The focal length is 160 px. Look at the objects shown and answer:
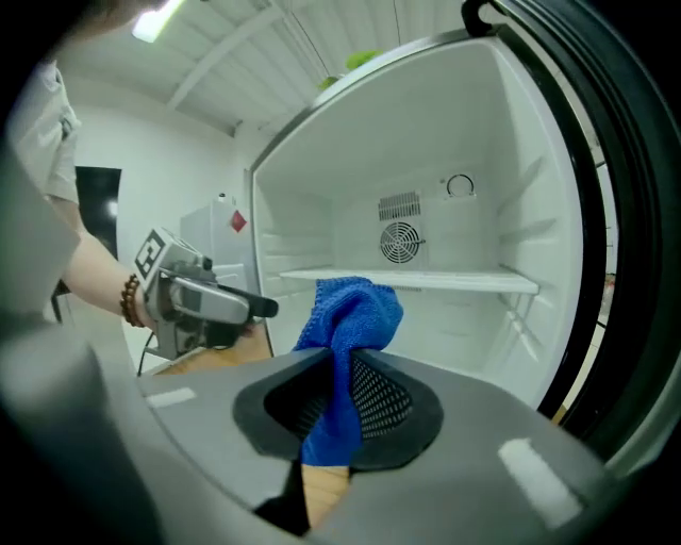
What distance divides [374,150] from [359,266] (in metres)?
0.243

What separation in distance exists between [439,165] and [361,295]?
0.290 m

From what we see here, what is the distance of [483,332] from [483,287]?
204 mm

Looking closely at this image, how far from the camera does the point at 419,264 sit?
28.5cm

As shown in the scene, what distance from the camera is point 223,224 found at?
3.635 feet

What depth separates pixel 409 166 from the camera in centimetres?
25.6

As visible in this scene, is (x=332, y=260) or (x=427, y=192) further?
(x=332, y=260)

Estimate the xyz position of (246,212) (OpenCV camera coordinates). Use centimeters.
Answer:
(-90.5, -52.8, 132.3)

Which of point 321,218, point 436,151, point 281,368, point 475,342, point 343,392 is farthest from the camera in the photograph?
point 321,218

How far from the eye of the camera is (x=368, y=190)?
0.341 metres

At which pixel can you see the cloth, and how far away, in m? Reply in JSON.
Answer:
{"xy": [350, 319], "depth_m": 0.107}

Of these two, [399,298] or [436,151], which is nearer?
[436,151]

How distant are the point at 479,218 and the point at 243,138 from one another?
8.811 ft

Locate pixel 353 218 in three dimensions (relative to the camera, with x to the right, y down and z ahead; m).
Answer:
(0.025, -0.121, 0.377)

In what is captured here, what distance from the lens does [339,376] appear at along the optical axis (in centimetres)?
10.0

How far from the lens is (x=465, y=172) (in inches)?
8.36

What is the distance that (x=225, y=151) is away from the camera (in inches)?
56.38

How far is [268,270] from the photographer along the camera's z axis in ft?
0.946
